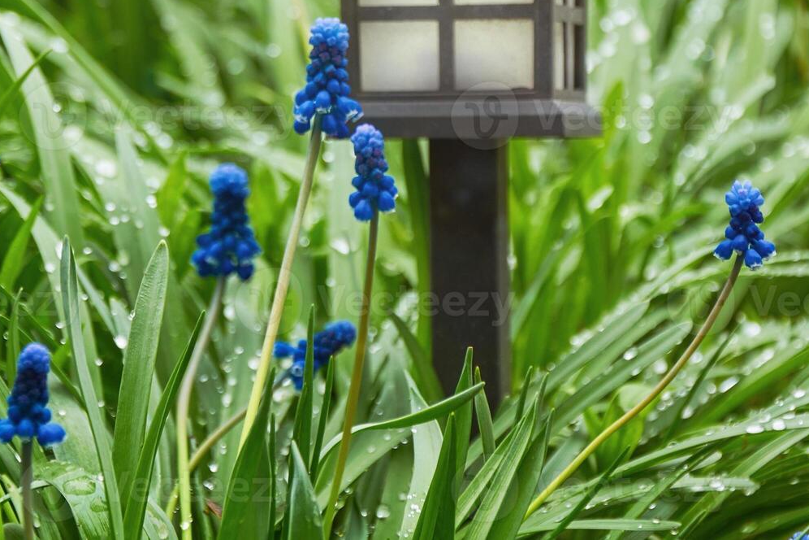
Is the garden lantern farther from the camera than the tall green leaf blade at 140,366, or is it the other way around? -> garden lantern
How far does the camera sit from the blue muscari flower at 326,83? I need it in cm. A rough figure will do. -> 56
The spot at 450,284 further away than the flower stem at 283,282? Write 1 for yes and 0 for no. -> 1
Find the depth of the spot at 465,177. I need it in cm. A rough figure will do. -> 65
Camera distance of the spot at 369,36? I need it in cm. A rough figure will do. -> 64
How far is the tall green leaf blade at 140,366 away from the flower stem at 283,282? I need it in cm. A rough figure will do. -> 5
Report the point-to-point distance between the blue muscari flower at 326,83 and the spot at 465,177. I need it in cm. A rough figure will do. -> 11
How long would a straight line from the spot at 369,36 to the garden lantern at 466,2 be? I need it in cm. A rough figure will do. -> 4
